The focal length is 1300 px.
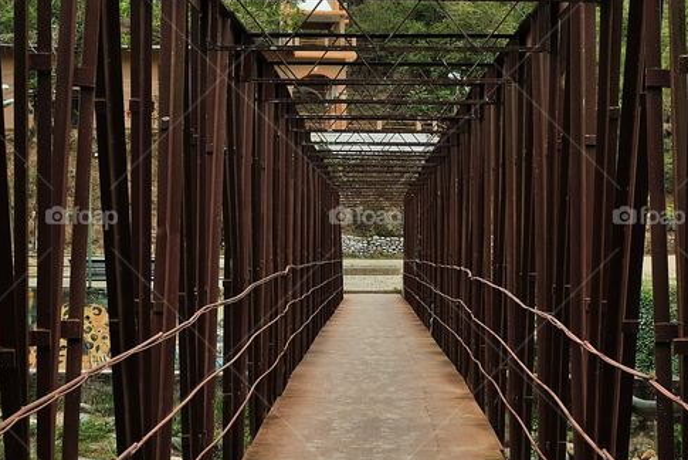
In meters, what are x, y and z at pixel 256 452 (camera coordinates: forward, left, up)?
(8.85, 0.60, -1.52)

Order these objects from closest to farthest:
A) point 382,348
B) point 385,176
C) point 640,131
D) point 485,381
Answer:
point 640,131, point 485,381, point 382,348, point 385,176

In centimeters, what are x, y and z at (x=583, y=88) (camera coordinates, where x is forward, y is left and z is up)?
(719, -133, 78)

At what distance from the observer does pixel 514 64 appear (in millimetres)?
10417

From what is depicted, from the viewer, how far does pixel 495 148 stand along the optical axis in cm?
1261

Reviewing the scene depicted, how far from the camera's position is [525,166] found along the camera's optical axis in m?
9.64

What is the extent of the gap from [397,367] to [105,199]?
9980 millimetres

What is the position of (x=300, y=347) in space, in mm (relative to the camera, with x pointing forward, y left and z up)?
(15964, 543, -1445)

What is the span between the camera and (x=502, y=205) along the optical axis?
11597 mm

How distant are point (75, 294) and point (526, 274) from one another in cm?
496

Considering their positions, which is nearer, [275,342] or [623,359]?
[623,359]

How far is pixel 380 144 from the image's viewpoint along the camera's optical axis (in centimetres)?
2309

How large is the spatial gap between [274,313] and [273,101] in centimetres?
229

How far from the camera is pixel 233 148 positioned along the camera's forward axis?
35.0ft

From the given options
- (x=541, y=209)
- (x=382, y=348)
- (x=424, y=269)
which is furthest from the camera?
(x=424, y=269)

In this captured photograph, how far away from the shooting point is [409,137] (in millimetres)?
25534

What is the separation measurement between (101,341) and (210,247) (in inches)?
786

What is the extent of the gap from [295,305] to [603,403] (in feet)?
32.9

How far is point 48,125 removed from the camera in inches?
196

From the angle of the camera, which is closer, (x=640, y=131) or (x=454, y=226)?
(x=640, y=131)

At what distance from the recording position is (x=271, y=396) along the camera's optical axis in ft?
38.7

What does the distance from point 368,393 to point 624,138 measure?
24.0 feet
